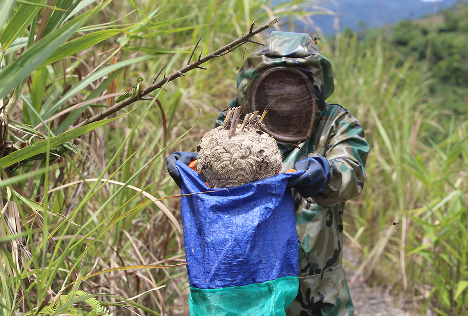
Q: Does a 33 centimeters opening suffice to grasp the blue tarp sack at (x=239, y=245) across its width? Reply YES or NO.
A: NO
